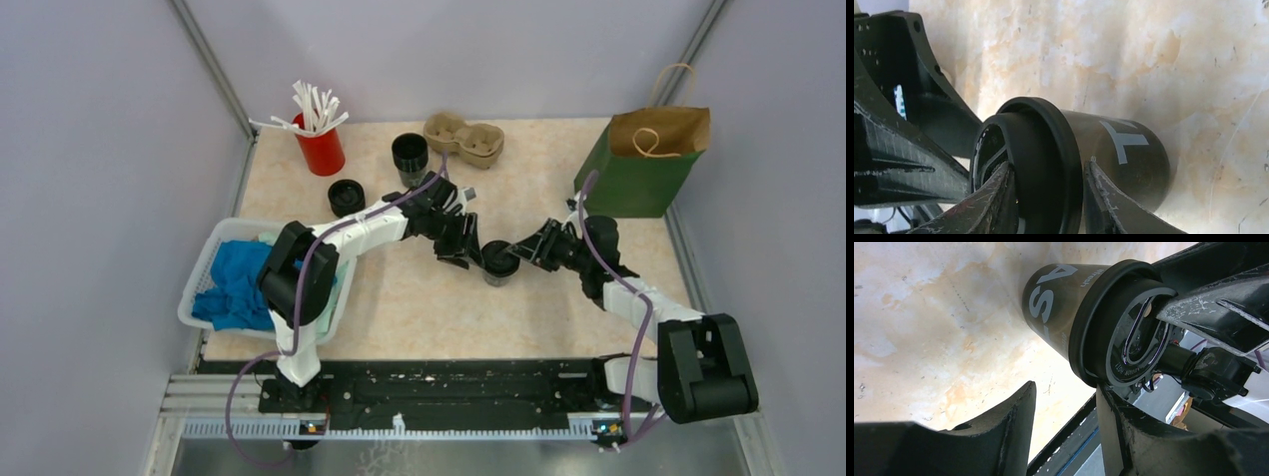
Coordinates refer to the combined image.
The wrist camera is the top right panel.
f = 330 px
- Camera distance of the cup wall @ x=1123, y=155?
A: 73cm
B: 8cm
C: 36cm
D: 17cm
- D
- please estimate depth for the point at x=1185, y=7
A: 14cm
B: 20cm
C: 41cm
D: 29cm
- B
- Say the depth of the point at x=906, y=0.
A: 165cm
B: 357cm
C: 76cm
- C
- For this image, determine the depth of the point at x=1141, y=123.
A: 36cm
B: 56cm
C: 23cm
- C
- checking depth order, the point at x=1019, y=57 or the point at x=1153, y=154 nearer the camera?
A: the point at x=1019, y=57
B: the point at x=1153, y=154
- B
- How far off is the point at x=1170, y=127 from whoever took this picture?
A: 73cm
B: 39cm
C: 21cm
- C
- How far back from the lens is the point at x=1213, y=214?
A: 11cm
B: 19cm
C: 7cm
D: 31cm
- B
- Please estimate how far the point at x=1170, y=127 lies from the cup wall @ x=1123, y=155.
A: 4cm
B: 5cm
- B
